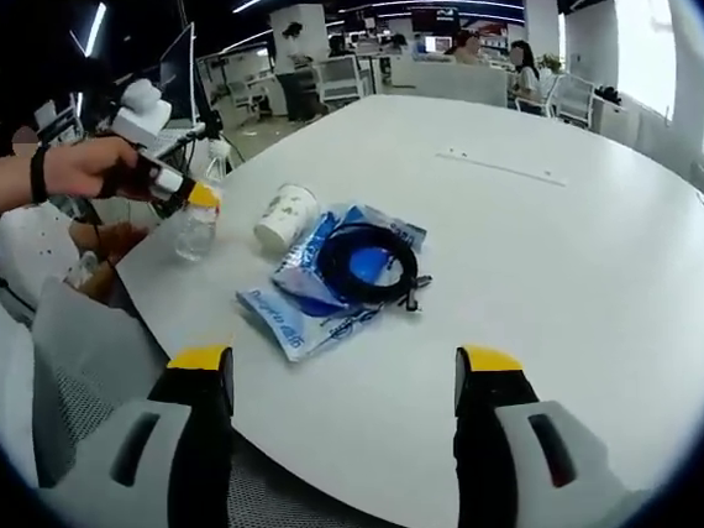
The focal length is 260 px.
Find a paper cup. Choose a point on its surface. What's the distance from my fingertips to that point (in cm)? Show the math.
Where the fingertips would meet: pixel (357, 340), depth ≈ 12.8 cm
Paper cup: pixel (293, 210), depth ≈ 33.6 cm
Ahead = object depth − fingertip depth = 33.6 − 12.8 = 20.8 cm
Right of the fingertips ≈ -6.7 cm
Down from the fingertips ≈ -8.5 cm
Distance = √(ahead² + right² + down²) = √(20.8² + (-6.7)² + (-8.5)²) = 23.4 cm
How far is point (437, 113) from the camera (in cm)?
76.9
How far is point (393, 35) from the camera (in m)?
3.193
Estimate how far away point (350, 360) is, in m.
0.223
